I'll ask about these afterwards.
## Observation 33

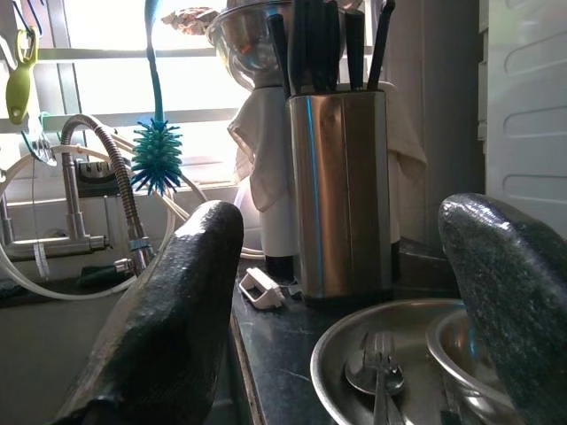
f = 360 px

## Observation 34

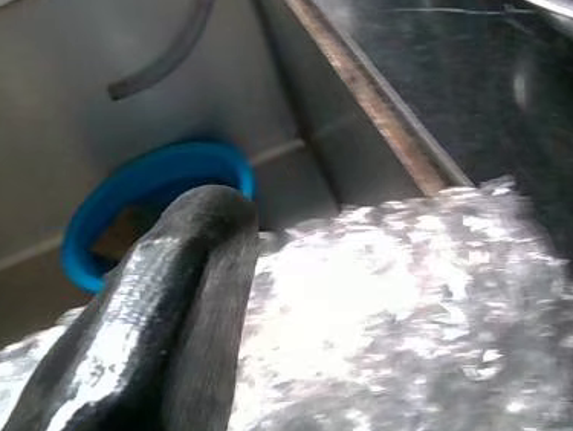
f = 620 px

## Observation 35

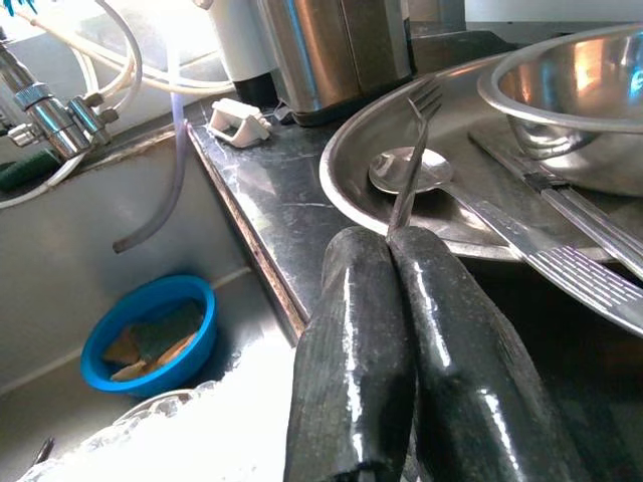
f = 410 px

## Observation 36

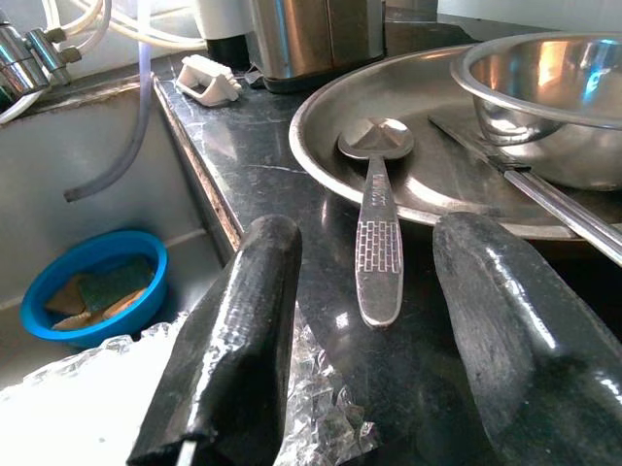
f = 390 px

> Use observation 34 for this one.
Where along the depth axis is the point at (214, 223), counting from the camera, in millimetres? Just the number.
89
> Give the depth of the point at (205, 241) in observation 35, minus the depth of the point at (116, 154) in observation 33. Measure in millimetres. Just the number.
120
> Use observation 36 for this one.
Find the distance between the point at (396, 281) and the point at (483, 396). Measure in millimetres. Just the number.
33
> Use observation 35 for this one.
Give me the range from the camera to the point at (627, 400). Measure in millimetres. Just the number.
107
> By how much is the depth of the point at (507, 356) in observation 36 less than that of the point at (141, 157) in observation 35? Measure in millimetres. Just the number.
391
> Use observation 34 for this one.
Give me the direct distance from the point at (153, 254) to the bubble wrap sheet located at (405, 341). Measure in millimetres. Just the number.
46
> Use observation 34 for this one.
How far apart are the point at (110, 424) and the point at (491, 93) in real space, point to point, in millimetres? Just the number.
145
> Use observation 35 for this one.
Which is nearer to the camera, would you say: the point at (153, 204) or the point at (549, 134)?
point at (549, 134)
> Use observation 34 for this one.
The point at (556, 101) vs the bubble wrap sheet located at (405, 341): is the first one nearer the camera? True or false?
False.
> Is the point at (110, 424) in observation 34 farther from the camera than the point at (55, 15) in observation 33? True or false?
False.
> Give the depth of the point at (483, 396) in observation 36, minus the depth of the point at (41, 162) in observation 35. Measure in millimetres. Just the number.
-344
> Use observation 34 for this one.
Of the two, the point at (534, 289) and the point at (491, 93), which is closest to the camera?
point at (534, 289)
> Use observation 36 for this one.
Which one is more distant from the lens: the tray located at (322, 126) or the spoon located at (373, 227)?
tray
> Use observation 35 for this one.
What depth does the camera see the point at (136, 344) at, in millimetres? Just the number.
469
